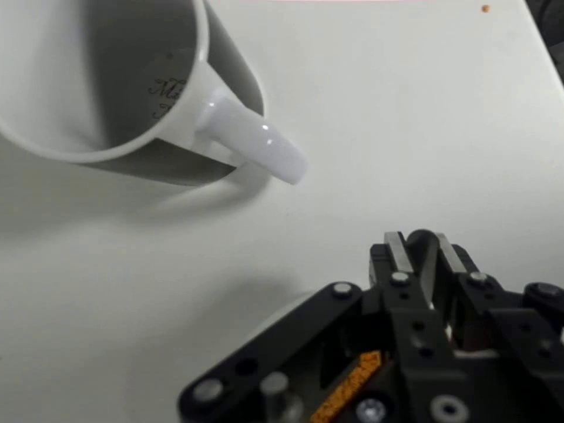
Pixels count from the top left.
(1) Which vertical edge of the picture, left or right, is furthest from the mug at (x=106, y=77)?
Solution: Right
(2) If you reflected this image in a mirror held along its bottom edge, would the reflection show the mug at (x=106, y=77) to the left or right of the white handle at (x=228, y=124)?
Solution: Left
